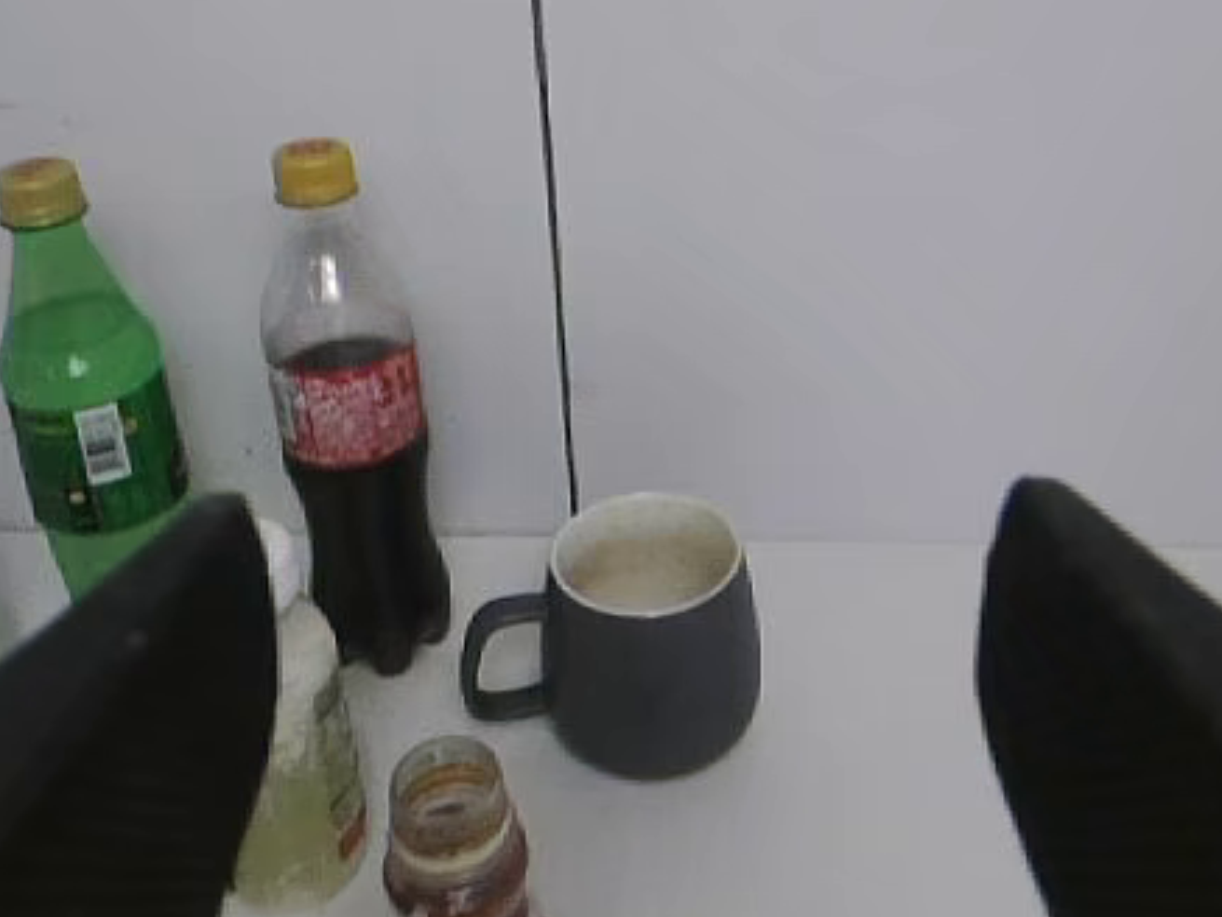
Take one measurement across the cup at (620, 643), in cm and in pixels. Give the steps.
True size ≈ 10.8 cm
Opposite edges: (575, 754), (681, 498)
Size in pixels = √((681 - 575)² + (754 - 498)²) = 277 px
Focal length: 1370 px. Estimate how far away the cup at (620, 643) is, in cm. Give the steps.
Depth = focal length × true size / size in pixels = 1370 × 10.8 / 277 = 53.4 cm
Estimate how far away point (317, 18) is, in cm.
57.4
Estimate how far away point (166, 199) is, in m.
0.620
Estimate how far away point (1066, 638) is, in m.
0.101
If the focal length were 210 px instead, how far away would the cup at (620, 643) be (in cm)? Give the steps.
Depth = focal length × true size / size in pixels = 210 × 10.8 / 277 = 8.2 cm
